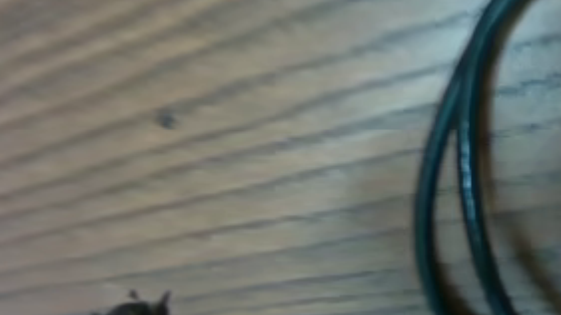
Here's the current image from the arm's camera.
**Question:** Report the depth value at point 382,298. In cm, please.
**Answer:** Around 15.9 centimeters

**Question:** Which of point 96,186 and point 420,202 is at the greater distance from the camera?
**Answer:** Point 96,186

**Question:** So how far away from us is point 308,250 in this picture? In cm, please.
**Answer:** Around 16.6 centimeters

**Question:** How far from the camera would you say point 422,268 is? In cm, please.
**Answer:** Around 15.1 centimeters

